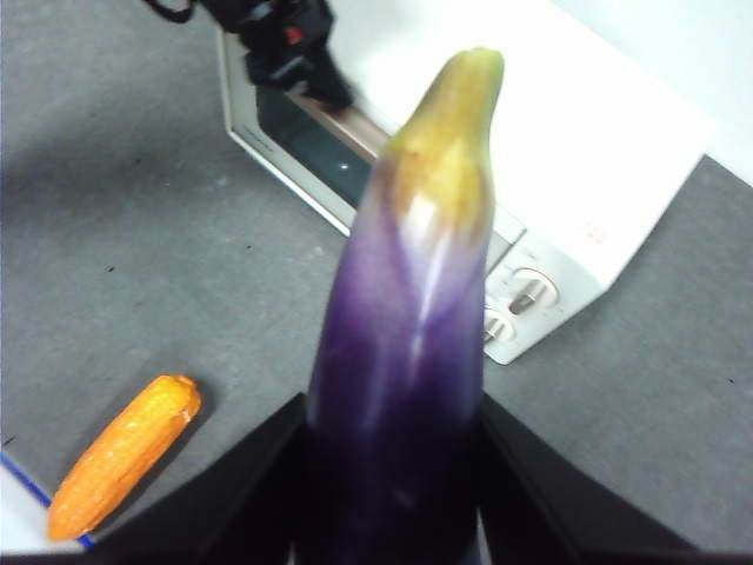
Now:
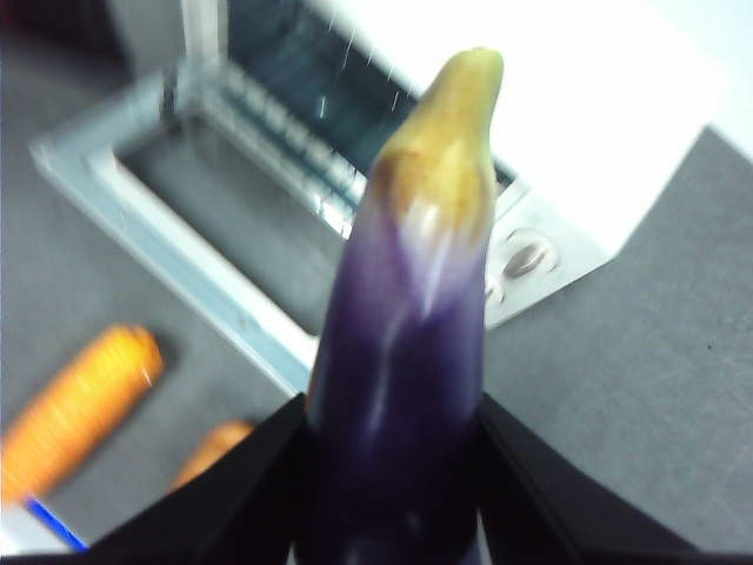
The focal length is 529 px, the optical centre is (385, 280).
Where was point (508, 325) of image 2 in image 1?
[523, 362]
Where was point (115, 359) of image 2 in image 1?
[160, 401]
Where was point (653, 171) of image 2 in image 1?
[639, 212]
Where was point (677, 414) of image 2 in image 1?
[702, 449]
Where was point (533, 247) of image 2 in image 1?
[534, 285]
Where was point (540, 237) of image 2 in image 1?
[540, 275]
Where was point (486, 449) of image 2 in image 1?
on the gripper
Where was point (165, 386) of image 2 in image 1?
[204, 428]
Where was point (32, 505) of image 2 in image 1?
[85, 540]
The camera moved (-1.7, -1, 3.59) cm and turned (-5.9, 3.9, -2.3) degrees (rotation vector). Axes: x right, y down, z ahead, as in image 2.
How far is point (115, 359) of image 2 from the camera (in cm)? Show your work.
In image 1: (160, 401)
Lens distortion: small
With the camera's turn undone = (160, 401) rotated by (5.9, -3.9, 2.3) degrees = (117, 338)
Shift in y = 338 - 359 = -21 px
Pixels from centre = 338 - 280 = 58 px
Depth = (focal length · move down - pixels from centre · move ahead) / shift = (529 · (-1) - 58 · 3.59) / (-21) = (-529 - 208.22) / (-21) = -737.22 / (-21) = 35.1 cm
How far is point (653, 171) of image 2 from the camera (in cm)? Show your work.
In image 1: (639, 212)
Lens distortion: small
With the camera's turn undone = (639, 212) rotated by (5.9, -3.9, 2.3) degrees = (604, 168)
Shift in x = 604 - 653 = -49 px
Pixels from centre = 604 - 385 = 219 px
Depth = (focal length · move right - pixels from centre · move ahead) / shift = (529 · (-1.7) - 219 · 3.59) / (-49) = (-899.3 - 786.21) / (-49) = -1685.51 / (-49) = 34.4 cm
